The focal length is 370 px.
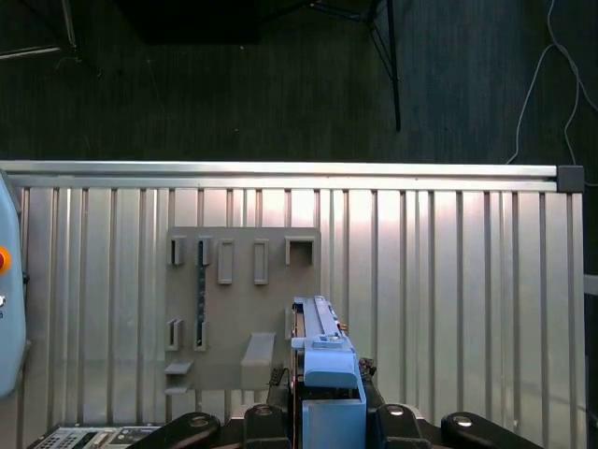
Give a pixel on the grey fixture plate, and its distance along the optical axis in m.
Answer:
(243, 308), 0.491 m

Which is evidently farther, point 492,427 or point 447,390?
point 447,390

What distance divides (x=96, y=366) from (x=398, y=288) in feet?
1.39

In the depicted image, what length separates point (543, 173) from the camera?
514 mm

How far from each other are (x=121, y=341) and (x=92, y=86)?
116.4 cm

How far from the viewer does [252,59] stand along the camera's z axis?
4.353 ft

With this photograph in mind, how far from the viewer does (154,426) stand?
0.48 m

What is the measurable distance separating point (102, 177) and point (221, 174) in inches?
6.45

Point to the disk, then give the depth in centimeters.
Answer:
(320, 341), 14.1 centimeters

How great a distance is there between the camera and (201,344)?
47.7 cm

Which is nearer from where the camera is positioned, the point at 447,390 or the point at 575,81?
the point at 447,390

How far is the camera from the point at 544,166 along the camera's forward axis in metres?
0.51

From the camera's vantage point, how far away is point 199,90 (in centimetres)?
131.8

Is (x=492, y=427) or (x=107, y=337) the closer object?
(x=492, y=427)

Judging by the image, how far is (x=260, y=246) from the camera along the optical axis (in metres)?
0.49

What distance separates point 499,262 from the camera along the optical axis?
0.51 meters

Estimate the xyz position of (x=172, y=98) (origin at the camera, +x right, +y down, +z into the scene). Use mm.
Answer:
(-453, -465, 1315)

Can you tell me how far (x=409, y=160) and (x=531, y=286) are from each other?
88.7 cm

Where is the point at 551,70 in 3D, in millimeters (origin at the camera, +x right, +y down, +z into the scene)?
(945, -591, 1366)
